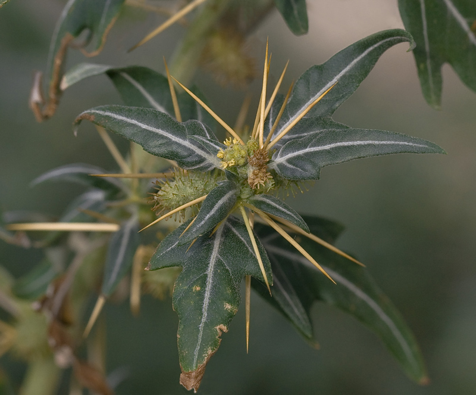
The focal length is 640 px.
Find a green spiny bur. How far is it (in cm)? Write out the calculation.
Position in the image: (183, 189)
Endpoints: (152, 201), (221, 174)
Apparent span = √((221 - 152)² + (201 - 174)²) = 74 px
Physical span ≈ 1.2 cm
Distance from the camera = focal length × physical span / apparent span = 640 × 1.2 / 74 = 10.4 cm
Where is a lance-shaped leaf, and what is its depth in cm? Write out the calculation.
Position in the image: (342, 150)
Endpoints: (268, 165), (437, 145)
Apparent span = √((437 - 268)² + (165 - 145)²) = 170 px
Physical span ≈ 2.5 cm
Distance from the camera = focal length × physical span / apparent span = 640 × 2.5 / 170 = 9.4 cm
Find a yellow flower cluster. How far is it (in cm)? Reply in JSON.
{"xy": [232, 154], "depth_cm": 9.9}
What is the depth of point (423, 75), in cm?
12.1
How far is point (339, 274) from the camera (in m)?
0.126
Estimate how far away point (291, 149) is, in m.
0.098
